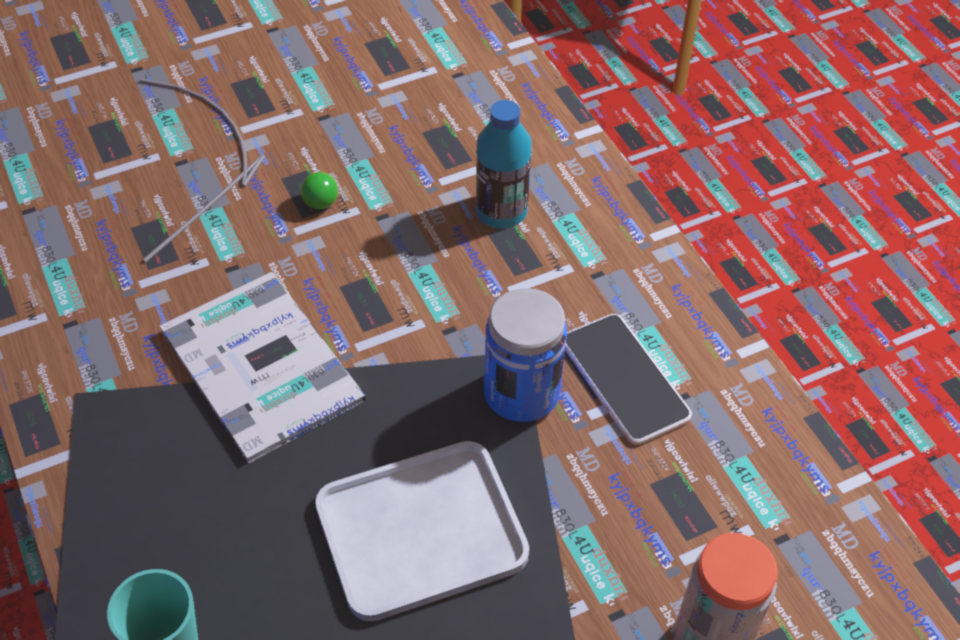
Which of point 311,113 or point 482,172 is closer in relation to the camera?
point 482,172

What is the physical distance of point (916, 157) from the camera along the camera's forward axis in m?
2.759

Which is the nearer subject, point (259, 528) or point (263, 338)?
point (259, 528)

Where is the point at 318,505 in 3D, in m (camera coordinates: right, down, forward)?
(-0.145, 0.166, 1.155)

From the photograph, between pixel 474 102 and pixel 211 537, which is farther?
pixel 474 102

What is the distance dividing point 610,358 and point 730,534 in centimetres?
30.0

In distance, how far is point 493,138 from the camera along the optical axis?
129.3 centimetres

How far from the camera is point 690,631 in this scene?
1.038 m

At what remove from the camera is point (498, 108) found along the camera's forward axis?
1.283 m

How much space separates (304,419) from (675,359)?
36.9cm

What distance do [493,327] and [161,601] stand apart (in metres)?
0.364

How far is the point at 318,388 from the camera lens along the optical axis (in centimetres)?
123.5

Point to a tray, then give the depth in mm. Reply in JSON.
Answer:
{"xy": [420, 530], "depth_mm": 1151}

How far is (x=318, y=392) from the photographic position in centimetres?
123.2

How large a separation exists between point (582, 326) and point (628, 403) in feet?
0.331

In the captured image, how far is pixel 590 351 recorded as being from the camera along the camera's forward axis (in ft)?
4.169

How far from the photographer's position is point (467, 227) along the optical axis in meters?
1.380

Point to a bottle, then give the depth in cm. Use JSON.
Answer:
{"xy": [503, 167], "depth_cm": 130.6}

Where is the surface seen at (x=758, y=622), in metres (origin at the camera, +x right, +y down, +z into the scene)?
(0.217, 0.236, 1.005)
